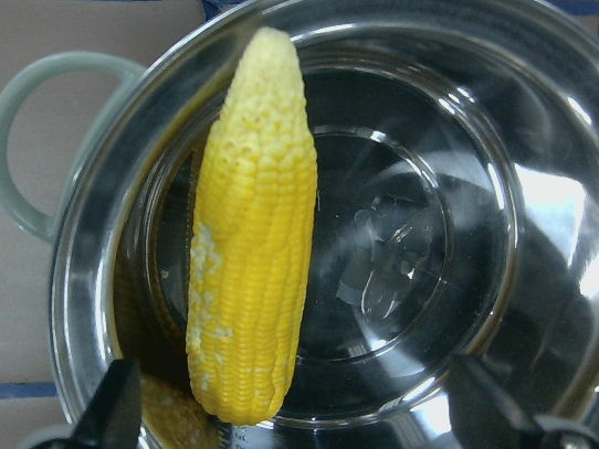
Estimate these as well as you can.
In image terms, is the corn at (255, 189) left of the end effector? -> yes
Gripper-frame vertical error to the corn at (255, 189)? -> up: 0.055 m
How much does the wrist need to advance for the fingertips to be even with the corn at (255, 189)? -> 0.020 m
